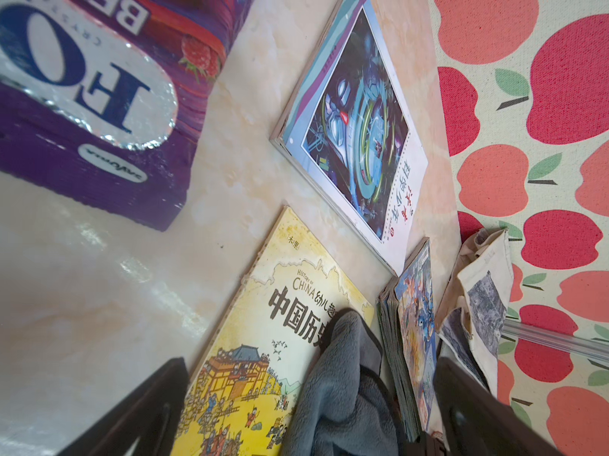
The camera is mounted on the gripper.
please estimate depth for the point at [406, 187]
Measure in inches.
13.9 inches
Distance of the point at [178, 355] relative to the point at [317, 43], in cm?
23.3 centimetres
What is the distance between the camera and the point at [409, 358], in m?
0.363 metres
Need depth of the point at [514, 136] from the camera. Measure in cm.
47.8 centimetres
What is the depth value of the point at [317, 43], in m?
0.208 metres
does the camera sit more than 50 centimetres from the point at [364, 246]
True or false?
False
